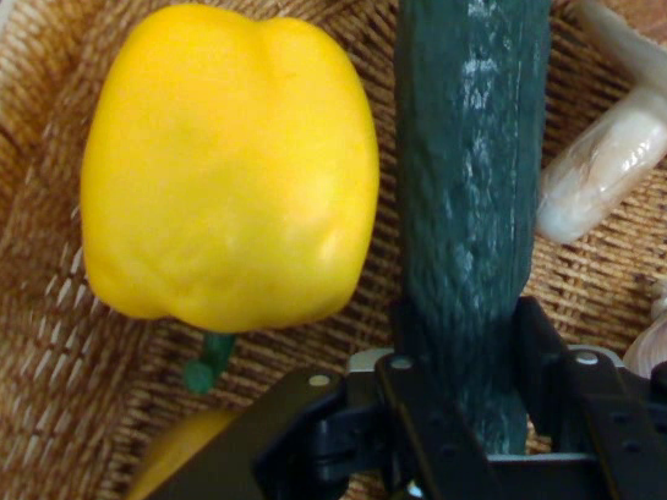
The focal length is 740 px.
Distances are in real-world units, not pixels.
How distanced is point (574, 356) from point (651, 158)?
0.093m

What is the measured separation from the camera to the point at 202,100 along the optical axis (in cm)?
16.8

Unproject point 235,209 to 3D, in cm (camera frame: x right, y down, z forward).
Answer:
(-2.2, -0.9, 16.6)

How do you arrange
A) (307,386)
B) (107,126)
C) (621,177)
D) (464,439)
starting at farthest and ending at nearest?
(621,177), (107,126), (307,386), (464,439)

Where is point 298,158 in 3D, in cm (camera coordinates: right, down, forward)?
(-0.8, -2.1, 17.0)

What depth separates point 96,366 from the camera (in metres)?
0.220

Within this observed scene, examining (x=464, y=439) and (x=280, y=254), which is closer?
(x=464, y=439)

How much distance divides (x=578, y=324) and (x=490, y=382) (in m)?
0.073

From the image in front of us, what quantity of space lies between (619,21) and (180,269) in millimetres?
130

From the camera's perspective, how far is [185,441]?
7.03 inches

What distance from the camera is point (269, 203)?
16.7 cm

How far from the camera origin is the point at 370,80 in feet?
0.816

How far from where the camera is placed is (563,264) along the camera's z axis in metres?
0.246

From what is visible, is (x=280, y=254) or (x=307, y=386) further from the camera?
(x=280, y=254)

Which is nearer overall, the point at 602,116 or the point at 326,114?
the point at 326,114

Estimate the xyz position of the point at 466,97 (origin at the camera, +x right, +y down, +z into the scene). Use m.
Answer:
(0.030, -0.035, 0.167)

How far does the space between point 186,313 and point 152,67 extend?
5.6cm

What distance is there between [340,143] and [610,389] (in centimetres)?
8.2

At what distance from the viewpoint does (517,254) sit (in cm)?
17.9

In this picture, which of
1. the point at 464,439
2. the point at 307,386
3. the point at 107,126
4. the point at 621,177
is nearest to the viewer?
the point at 464,439

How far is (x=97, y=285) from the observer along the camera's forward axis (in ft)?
0.576

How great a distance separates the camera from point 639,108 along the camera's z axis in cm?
21.5

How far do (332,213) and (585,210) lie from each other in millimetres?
90
